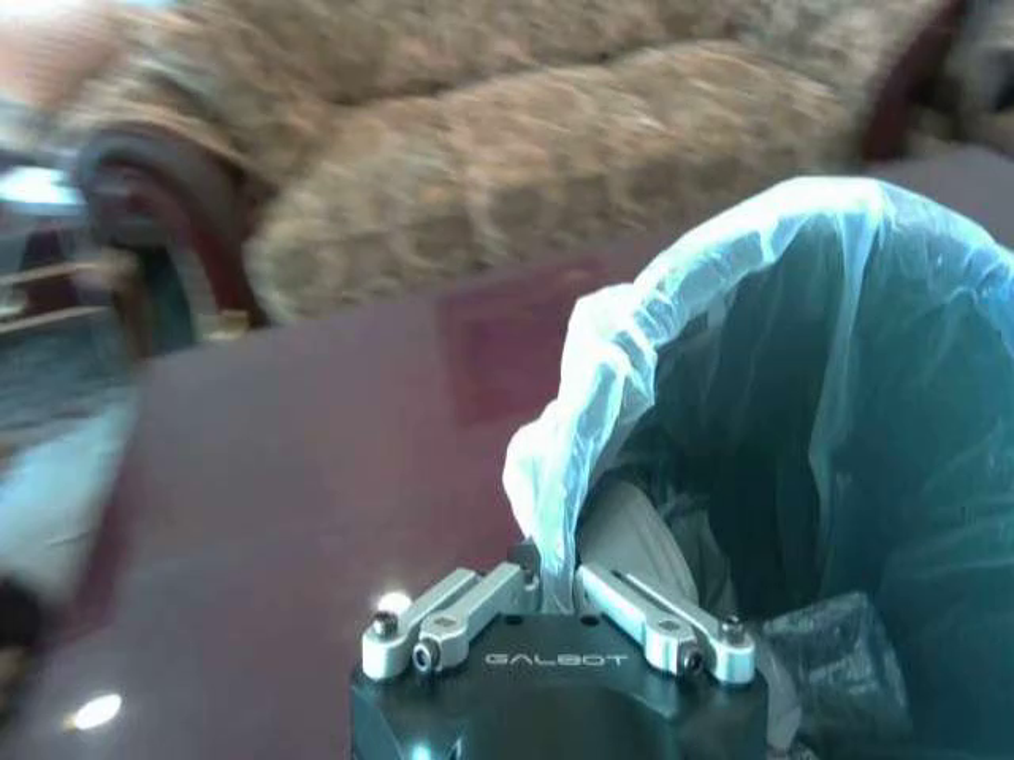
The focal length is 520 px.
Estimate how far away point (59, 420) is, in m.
1.554
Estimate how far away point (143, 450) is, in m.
0.732
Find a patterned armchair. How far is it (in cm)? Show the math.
Pixel: (333, 154)
Opposite edges: (78, 161), (857, 161)
Size in the image = 857 − 78 = 779 px
True size ≈ 191.2 cm
Distance from the camera = focal length × true size / size in the image = 520 × 191.2 / 779 = 127.6 cm
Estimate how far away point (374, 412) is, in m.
0.737
